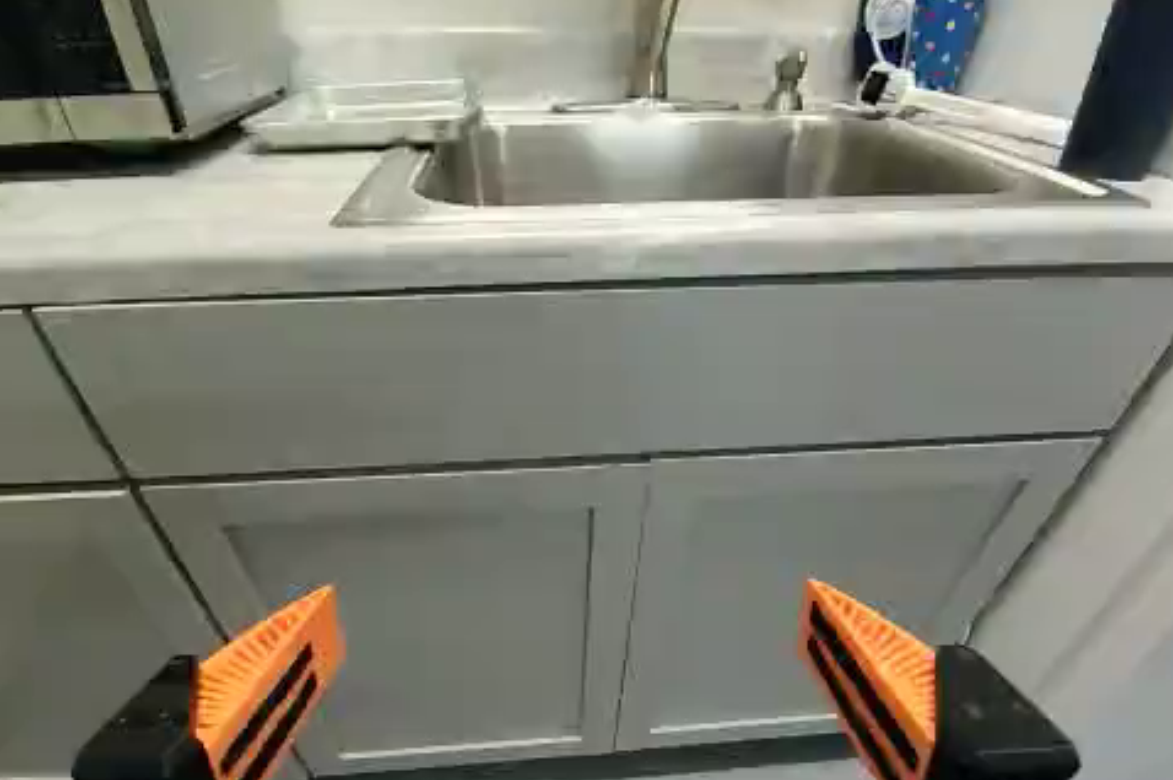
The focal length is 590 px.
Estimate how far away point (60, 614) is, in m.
0.589
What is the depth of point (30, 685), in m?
0.656
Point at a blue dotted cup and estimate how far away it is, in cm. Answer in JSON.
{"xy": [948, 13], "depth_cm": 70.0}
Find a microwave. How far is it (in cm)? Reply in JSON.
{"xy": [104, 13], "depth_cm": 45.2}
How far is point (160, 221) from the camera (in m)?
0.425
